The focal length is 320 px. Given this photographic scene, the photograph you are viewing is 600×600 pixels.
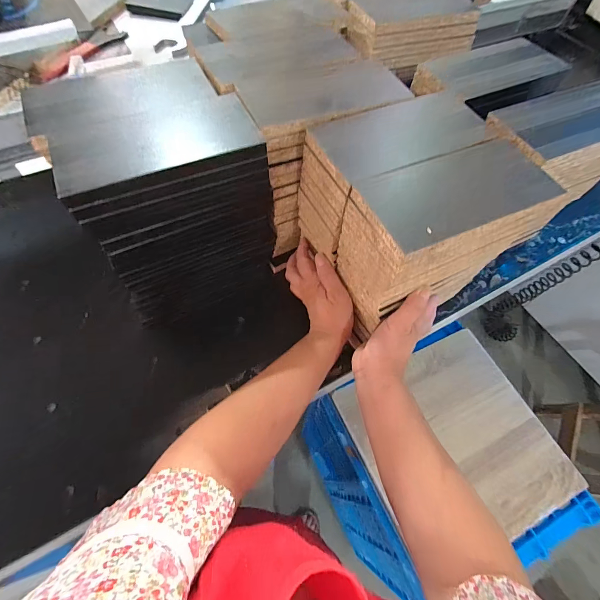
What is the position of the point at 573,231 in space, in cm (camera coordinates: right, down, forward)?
(50.3, -12.6, 59.7)

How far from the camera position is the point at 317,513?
115.8 centimetres

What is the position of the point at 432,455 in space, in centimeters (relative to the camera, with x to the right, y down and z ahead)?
(13.1, 15.3, 32.0)

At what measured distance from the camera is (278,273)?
525 millimetres

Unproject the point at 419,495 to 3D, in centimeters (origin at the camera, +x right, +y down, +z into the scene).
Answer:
(11.4, 18.7, 31.1)

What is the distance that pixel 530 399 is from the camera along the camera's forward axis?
1467 millimetres

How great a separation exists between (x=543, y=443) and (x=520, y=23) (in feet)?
3.65

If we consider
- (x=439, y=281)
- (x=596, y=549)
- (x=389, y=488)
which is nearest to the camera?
(x=389, y=488)

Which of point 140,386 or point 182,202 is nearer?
point 182,202

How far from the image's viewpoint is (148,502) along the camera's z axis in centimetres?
23.4

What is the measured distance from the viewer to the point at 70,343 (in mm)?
452

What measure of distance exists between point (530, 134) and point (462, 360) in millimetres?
486

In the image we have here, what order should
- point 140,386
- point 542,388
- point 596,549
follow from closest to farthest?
1. point 140,386
2. point 596,549
3. point 542,388

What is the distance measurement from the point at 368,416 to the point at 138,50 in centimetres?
76.7

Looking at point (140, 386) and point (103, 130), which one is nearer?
point (103, 130)

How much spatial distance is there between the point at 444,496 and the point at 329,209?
0.999 feet

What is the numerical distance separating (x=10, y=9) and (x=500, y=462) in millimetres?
1056

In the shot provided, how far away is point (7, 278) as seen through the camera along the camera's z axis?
1.587 ft

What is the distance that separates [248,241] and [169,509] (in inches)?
12.50

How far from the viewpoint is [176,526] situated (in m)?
0.22

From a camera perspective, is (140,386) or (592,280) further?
(592,280)

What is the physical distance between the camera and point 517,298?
1469 mm

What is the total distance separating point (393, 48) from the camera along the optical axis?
1.652 ft
